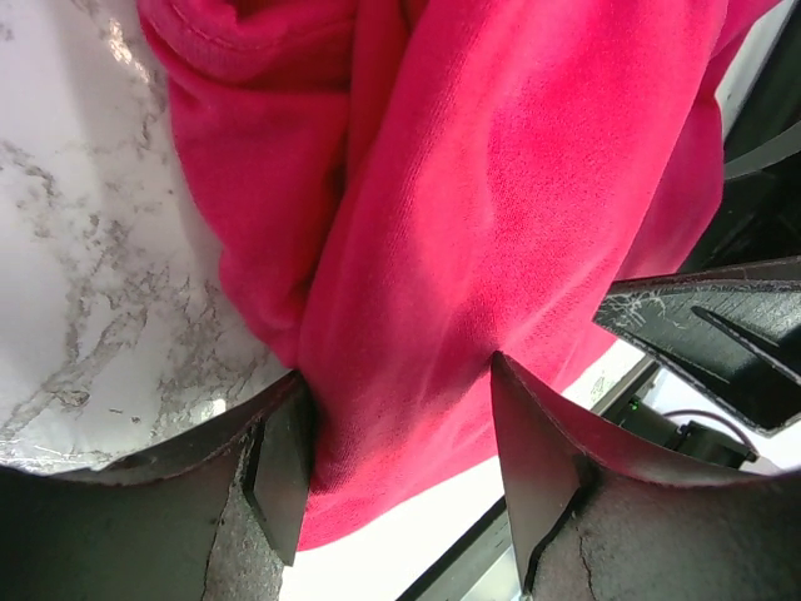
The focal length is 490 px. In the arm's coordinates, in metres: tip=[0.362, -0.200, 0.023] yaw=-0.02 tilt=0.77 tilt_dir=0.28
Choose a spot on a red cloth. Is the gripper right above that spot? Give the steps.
Red cloth: pixel (427, 180)
Going straight down, the gripper lands at: (402, 363)
Offset right in the image: about -0.005 m (measured in the arm's xy plane; from this camera angle, the point appears right of the landing spot)
Offset up in the image: about 0.066 m
Image right, in the arm's axes = (cos(yaw), sin(yaw)) = (cos(-0.02), sin(-0.02)) = (1.000, -0.020)
Image up, in the arm's axes = (-sin(yaw), cos(yaw)) = (0.020, 1.000)
Move = offset right * image right + offset up * image up = -0.005 * (1.000, -0.020) + 0.066 * (0.020, 1.000) = (-0.004, 0.066) m
Goal = tip + move = (0.362, -0.200) + (-0.004, 0.066) = (0.358, -0.134) m
Distance to move = sqrt((-0.004)^2 + 0.066^2) = 0.066 m
Lined up (within 0.02 m)? 0.066 >= 0.02, so no
